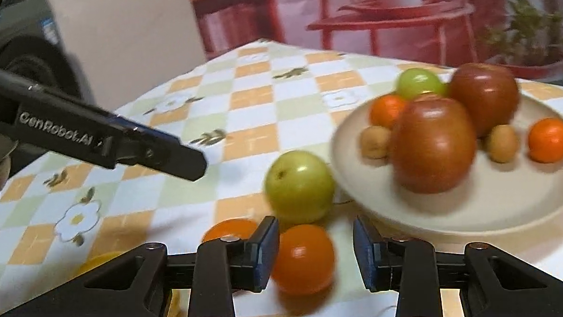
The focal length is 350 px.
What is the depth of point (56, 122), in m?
0.12
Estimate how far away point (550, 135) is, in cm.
21.7
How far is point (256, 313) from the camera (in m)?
0.17
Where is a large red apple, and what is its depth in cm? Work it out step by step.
Pixel: (433, 141)
Endpoints: (418, 193), (447, 98)
Size in pixels = √((447 - 418)² + (193 - 98)²) = 99 px
Real size ≈ 6.3 cm
Depth = focal length × real size / size in pixels = 350 × 6.3 / 99 = 22.3 cm
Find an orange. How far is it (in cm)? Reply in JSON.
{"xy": [304, 265], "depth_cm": 17.0}
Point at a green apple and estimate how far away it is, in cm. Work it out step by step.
Pixel: (299, 184)
Endpoints: (267, 200), (330, 174)
Size in pixels = √((330 - 267)² + (200 - 174)²) = 68 px
Real size ≈ 4.2 cm
Depth = focal length × real size / size in pixels = 350 × 4.2 / 68 = 21.6 cm
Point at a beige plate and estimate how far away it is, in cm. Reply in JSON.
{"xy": [502, 199], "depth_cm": 21.2}
